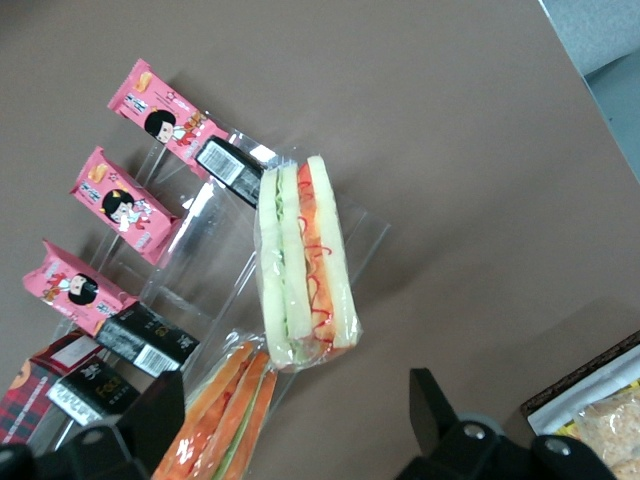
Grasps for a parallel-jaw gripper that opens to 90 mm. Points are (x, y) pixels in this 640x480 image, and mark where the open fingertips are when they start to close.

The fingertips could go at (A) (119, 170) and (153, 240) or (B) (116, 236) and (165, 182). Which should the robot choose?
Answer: B

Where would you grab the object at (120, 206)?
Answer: [[121, 239], [152, 171]]

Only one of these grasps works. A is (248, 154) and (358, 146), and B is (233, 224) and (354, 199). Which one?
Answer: B

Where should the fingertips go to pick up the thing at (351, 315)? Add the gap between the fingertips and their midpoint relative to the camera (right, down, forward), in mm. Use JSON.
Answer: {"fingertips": [[236, 281], [365, 259]], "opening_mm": 80, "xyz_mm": [-14, 18, 234]}

